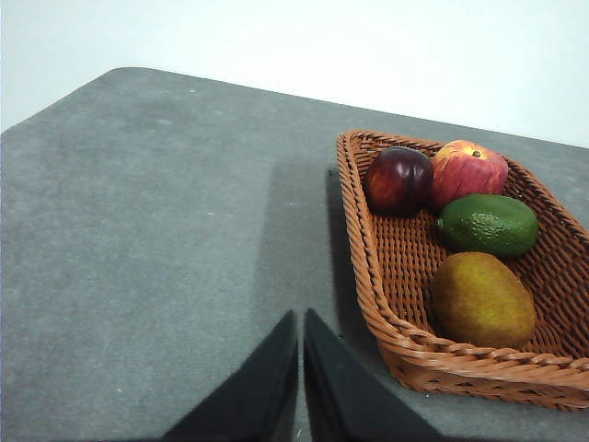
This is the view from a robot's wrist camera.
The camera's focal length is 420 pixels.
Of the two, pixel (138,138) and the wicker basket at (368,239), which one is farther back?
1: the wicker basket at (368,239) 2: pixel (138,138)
2: pixel (138,138)
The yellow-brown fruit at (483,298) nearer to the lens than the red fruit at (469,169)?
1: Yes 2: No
1: Yes
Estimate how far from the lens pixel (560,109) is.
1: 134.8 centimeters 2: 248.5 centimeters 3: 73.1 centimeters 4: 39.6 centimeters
3: 73.1 centimeters
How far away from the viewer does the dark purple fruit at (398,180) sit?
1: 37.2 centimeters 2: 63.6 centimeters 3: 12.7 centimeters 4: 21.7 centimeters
1: 37.2 centimeters
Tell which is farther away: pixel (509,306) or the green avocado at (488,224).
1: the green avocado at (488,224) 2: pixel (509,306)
1: the green avocado at (488,224)
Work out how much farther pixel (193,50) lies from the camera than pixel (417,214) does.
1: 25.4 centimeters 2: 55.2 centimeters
1: 25.4 centimeters
